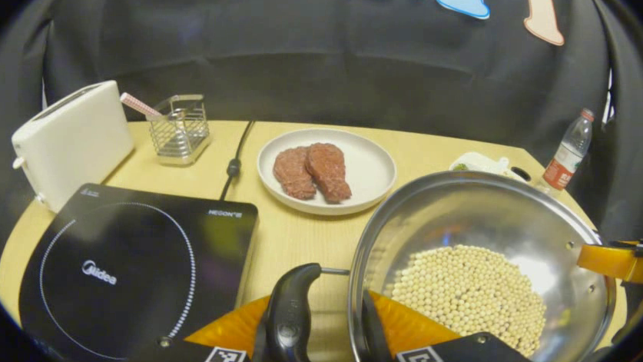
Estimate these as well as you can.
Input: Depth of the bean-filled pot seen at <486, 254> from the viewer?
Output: 22.2 cm
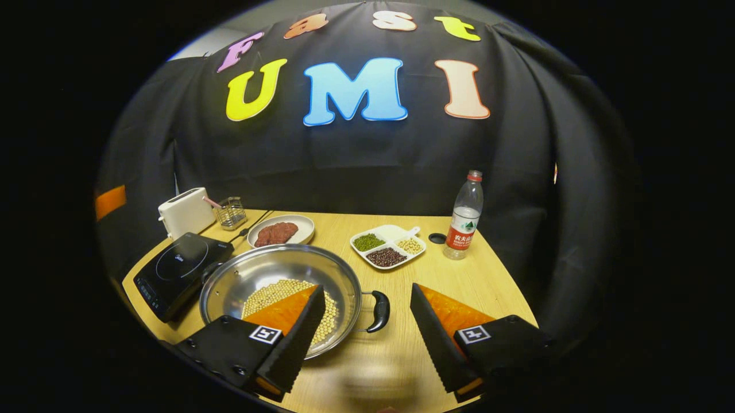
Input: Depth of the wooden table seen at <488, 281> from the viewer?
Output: 30.5 cm
